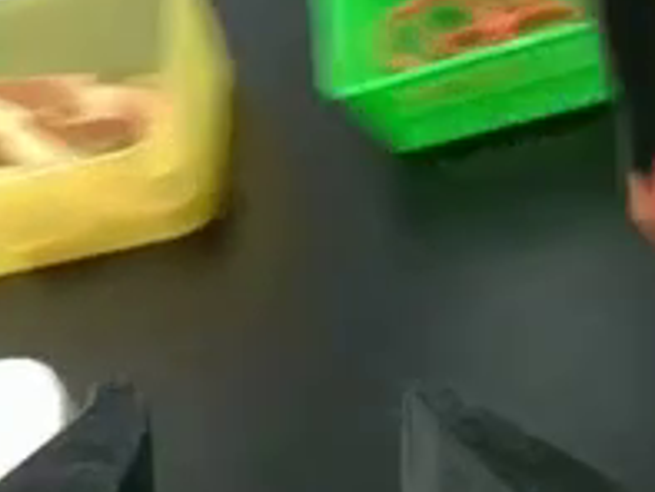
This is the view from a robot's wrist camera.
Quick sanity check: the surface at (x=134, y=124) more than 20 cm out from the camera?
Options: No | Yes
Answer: Yes
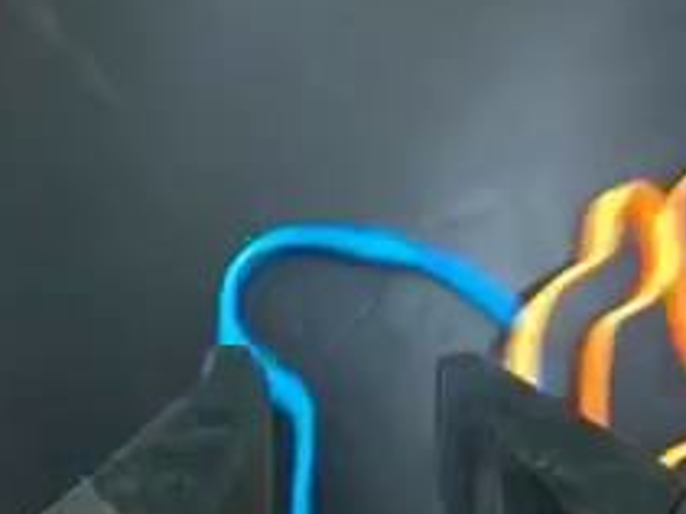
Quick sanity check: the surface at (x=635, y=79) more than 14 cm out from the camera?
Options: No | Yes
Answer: Yes
